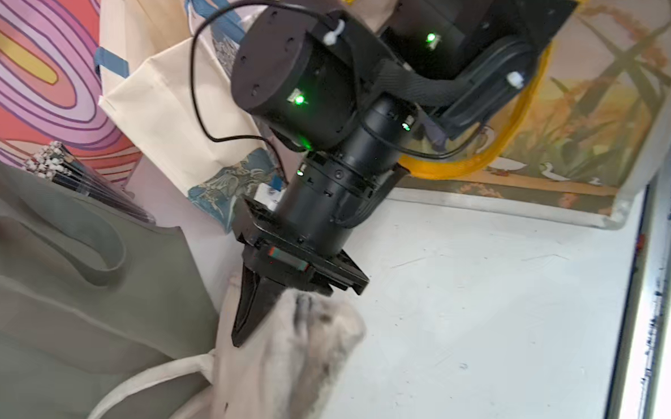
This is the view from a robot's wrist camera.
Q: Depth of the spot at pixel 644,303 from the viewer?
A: 37.9cm
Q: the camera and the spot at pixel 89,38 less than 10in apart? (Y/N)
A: N
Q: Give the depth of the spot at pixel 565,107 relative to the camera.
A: 33.2cm
